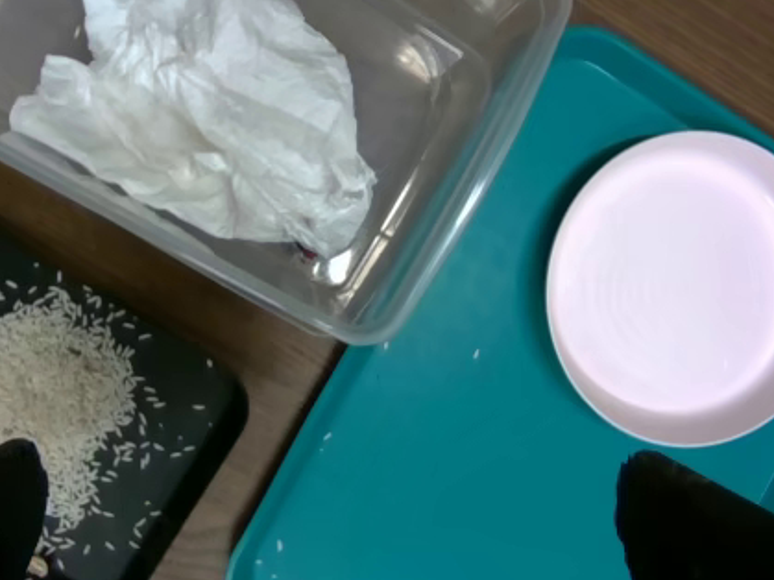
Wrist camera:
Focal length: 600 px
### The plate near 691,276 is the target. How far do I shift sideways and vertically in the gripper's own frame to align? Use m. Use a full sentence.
In the end effector's frame, pointing the fingers straight at the plate near 691,276 calls for a shift of 0.224 m to the right and 0.100 m down.

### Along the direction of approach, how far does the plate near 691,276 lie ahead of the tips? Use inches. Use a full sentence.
The axial distance from the jaws to the plate near 691,276 is 10.3 in.

